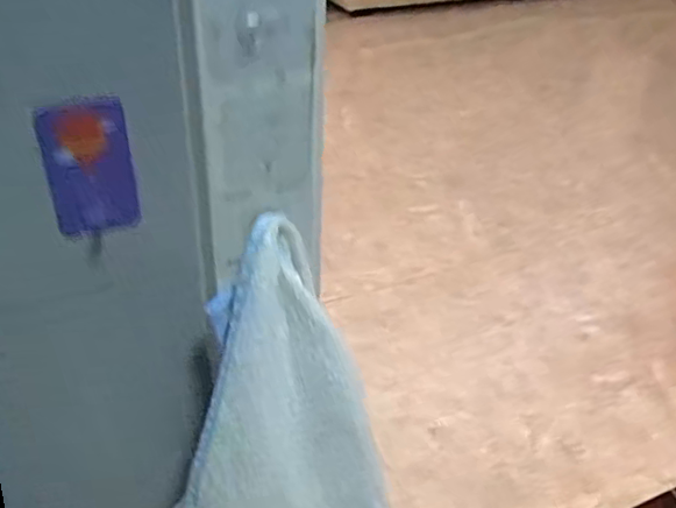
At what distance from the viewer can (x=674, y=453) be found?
1428 millimetres

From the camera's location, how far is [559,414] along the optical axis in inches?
60.49

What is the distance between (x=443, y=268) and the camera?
1.941 metres

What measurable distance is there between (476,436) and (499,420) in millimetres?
74

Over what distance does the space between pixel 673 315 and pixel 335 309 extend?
2.838 ft

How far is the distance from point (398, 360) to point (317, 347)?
1259 mm

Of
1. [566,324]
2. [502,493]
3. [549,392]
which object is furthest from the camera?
[566,324]

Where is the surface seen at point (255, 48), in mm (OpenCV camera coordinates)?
(-39, -98, 339)

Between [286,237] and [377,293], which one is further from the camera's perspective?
[377,293]

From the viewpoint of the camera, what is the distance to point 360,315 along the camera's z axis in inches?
69.36

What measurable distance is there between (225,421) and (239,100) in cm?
17.8

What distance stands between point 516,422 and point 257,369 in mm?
1239

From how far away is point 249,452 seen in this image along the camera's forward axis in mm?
411

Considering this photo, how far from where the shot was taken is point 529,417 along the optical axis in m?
1.525

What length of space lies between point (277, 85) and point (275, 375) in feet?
0.517

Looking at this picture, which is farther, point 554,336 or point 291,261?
point 554,336

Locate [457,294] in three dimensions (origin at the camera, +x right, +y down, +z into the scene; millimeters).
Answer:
(308, 103, 1832)

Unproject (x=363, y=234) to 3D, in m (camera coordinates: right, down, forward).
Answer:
(0.074, -0.056, 2.069)

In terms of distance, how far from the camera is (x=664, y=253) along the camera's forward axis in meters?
2.071

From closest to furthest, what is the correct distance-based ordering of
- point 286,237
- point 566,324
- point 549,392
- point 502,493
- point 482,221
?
point 286,237, point 502,493, point 549,392, point 566,324, point 482,221

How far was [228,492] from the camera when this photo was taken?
0.417m

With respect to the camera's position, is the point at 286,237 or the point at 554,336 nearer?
the point at 286,237

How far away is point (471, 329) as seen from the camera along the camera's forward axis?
174.2cm
